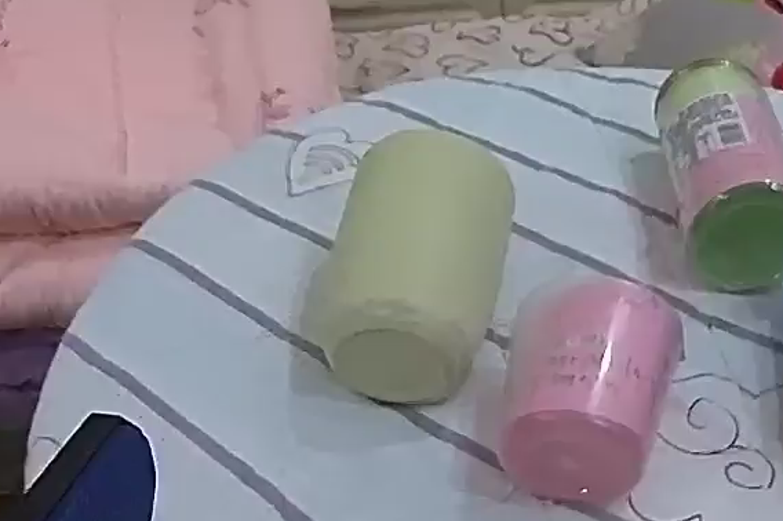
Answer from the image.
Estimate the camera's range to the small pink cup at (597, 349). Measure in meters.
0.301m
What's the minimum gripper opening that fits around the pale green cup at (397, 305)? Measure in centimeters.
7.1cm
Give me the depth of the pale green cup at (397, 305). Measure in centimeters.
32.3cm
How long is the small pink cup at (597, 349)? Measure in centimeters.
8.5cm
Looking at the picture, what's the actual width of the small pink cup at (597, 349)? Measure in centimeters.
5.7cm
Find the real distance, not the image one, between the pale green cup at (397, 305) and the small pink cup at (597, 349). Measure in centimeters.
7.9cm
